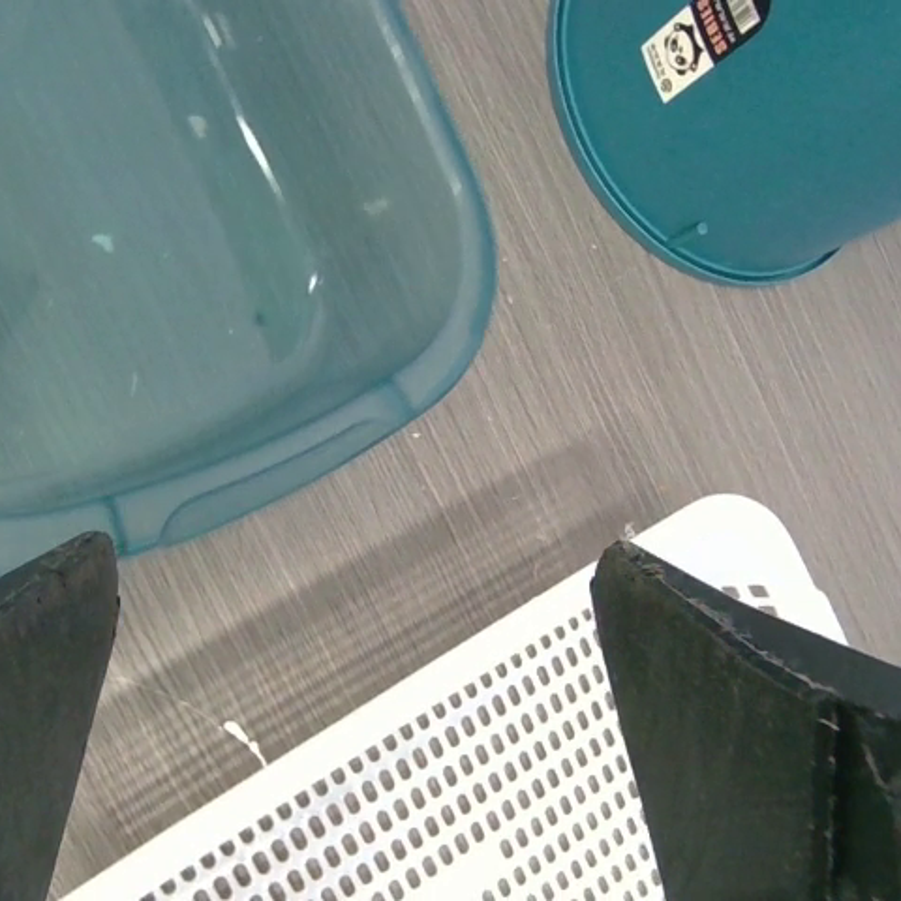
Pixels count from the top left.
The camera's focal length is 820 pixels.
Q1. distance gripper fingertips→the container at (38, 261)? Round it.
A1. 27 cm

